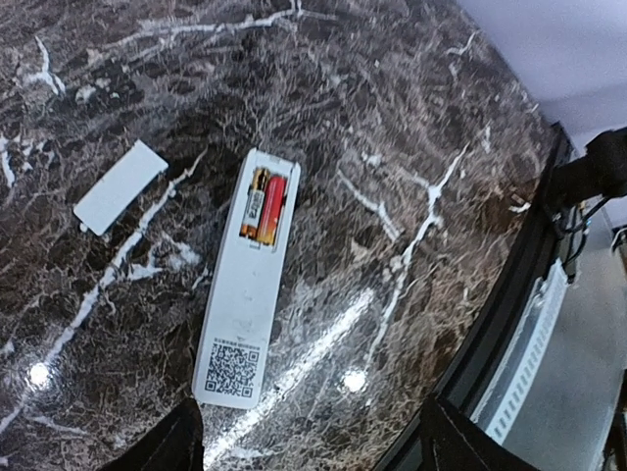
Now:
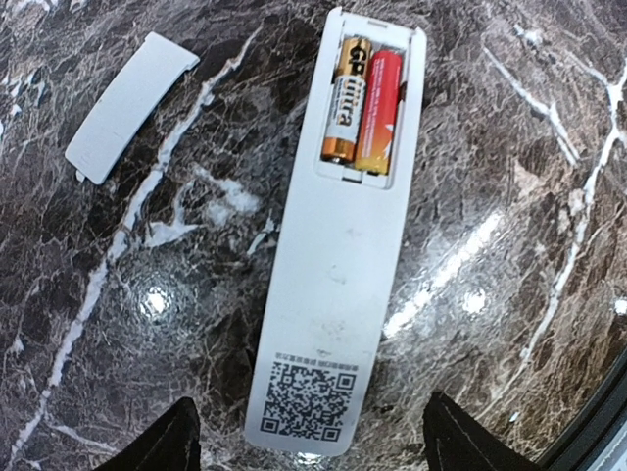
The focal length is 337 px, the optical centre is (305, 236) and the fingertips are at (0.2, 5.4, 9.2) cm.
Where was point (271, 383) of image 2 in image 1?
[211, 356]
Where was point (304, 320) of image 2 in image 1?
[229, 319]
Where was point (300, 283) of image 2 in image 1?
[227, 299]
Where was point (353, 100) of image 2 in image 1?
[257, 204]
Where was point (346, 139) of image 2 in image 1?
[252, 226]
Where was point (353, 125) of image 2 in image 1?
[256, 218]
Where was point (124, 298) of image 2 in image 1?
[109, 312]
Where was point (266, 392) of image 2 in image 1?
[208, 362]
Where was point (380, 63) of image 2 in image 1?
[273, 184]
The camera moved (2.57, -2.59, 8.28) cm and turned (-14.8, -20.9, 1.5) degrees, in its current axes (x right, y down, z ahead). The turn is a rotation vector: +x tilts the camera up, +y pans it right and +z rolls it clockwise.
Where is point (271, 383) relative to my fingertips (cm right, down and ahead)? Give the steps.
Match in image 1: (211, 356)
Lens distortion: small
With the camera's turn undone = (211, 356) rotated by (14.8, 20.9, -1.5) degrees = (340, 262)
Disparity in y = 262 - 383 = -121 px
Pixels from centre = 262 - 236 = 26 px
Depth = (focal length × move down - pixels from centre × move ahead) / disparity = (337 × (-2.59) - 26 × 8.28) / (-121) = (-872.83 - 215.28) / (-121) = -1088.11 / (-121) = 9.0 cm
Right of the camera ≈ -1.0 cm
Down from the camera ≈ 4.2 cm
From the fingertips = (right, down, depth) - fingertips = (-1.0, 4.2, 9.0) - (0.2, 5.4, 9.2) = (-1.2, -1.2, -0.2) cm
Would closing now pinch that exact spot? maybe
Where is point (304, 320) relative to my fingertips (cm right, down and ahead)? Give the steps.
Match in image 1: (229, 319)
Lens distortion: small
With the camera's turn undone = (229, 319) rotated by (14.8, 20.9, -1.5) degrees = (356, 229)
Disparity in y = 229 - 320 = -91 px
Pixels from centre = 229 - 236 = -7 px
Depth = (focal length × move down - pixels from centre × move ahead) / disparity = (337 × (-2.59) - (-7) × 8.28) / (-91) = (-872.83 - (-57.96)) / (-91) = -814.87 / (-91) = 9.0 cm
Right of the camera = (x - centre x) × depth / focal length = (304 - 305) × 9.0 / 337 = 0.0 cm
Down from the camera = (y - centre y) × depth / focal length = (320 - 236) × 9.0 / 337 = 2.2 cm
From the fingertips = (right, down, depth) - fingertips = (0.0, 2.2, 9.0) - (0.2, 5.4, 9.2) = (-0.2, -3.2, -0.2) cm
Would closing now pinch that exact spot? no
